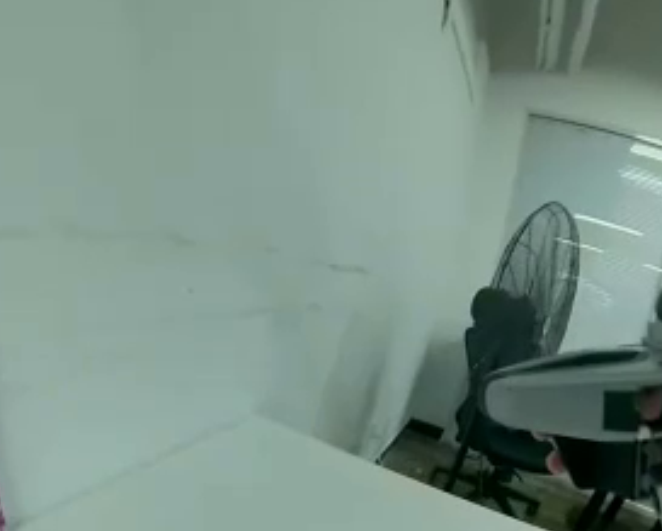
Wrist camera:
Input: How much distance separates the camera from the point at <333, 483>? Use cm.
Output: around 47.4 cm
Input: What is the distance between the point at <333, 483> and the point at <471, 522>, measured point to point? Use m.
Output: around 0.219 m
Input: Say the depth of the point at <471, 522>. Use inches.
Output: around 16.8 in
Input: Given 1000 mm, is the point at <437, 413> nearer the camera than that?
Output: nope
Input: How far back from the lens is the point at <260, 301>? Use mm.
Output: around 637 mm
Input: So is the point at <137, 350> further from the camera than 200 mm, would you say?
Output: yep
